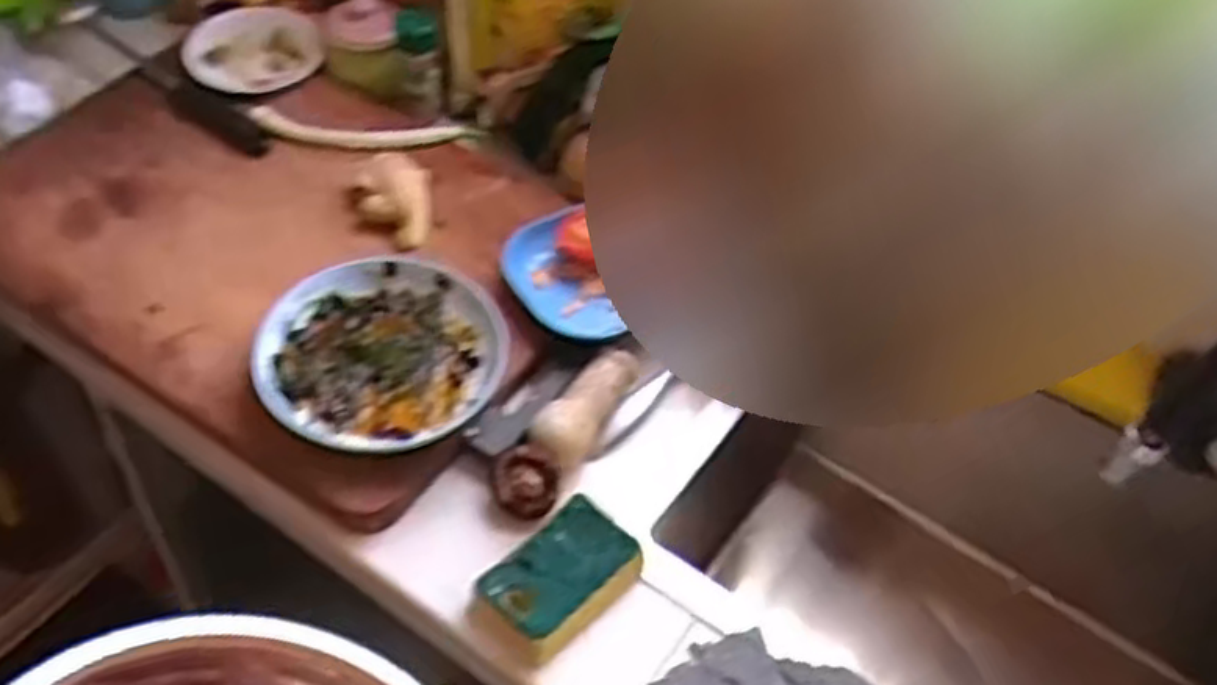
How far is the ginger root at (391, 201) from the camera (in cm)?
93.5
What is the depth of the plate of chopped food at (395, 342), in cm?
83.0
